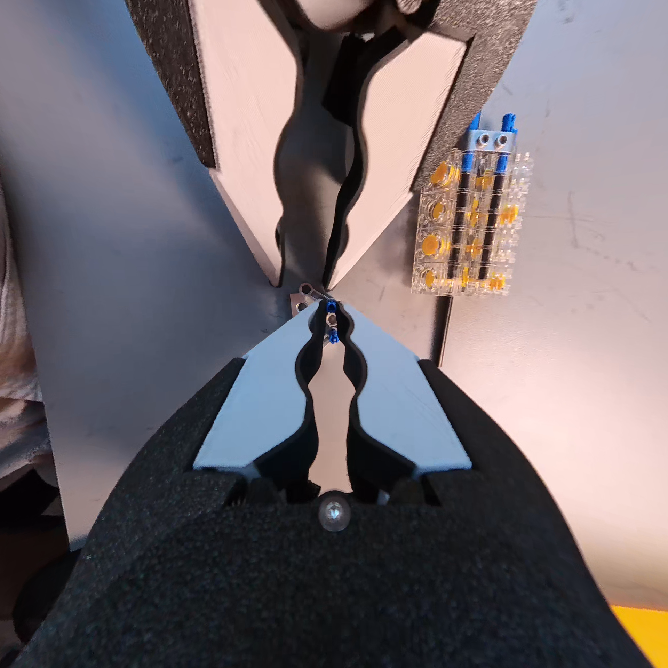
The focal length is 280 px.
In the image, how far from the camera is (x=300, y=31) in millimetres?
115

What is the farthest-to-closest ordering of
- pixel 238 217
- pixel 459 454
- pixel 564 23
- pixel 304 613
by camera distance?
1. pixel 564 23
2. pixel 238 217
3. pixel 459 454
4. pixel 304 613

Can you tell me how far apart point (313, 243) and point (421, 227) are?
0.186ft

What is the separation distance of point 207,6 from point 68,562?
0.289 m

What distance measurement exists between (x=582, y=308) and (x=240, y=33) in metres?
0.204

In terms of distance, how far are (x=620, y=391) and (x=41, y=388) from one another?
1.163 feet

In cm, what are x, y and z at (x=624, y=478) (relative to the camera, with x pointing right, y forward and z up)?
(19.6, 18.9, -9.8)

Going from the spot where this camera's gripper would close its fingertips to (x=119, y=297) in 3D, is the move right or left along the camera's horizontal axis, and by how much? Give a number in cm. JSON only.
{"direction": "left", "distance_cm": 12.0}

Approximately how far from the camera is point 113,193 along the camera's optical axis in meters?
0.147

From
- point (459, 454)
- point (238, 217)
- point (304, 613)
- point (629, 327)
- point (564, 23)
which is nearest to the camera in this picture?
point (304, 613)

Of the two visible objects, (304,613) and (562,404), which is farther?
(562,404)

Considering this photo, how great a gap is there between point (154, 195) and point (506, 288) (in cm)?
18.8

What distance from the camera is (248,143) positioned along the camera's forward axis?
0.086 m

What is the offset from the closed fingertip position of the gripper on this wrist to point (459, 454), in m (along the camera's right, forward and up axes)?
(0.030, -0.086, -0.043)

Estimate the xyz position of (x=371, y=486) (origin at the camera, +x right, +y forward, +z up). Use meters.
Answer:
(0.024, 0.179, -0.097)

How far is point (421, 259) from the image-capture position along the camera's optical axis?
0.142m

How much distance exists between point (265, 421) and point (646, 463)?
260 millimetres

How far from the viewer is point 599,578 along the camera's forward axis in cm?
20.5

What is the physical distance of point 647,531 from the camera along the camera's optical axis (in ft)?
0.648

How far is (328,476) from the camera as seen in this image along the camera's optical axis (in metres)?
0.184

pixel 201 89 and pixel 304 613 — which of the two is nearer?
pixel 304 613

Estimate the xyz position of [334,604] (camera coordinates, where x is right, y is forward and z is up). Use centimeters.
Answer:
(0.0, 4.1, -4.0)

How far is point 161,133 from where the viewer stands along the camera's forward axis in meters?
0.142

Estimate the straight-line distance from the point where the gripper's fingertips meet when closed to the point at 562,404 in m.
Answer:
0.158

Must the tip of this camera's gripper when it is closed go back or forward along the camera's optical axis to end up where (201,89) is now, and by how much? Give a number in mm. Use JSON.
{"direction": "back", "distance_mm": 78}

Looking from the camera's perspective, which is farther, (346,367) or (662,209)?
(662,209)

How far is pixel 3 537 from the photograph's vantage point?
9.03 inches
